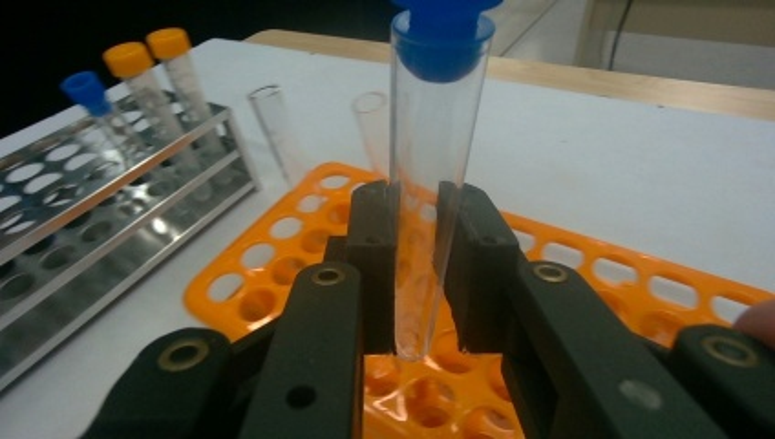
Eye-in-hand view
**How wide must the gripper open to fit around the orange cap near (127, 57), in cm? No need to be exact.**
~2 centimetres

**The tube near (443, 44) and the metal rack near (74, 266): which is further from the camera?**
the metal rack

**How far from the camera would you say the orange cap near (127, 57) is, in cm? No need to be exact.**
~21 centimetres

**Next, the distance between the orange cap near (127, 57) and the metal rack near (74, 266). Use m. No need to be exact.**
~0.12 metres

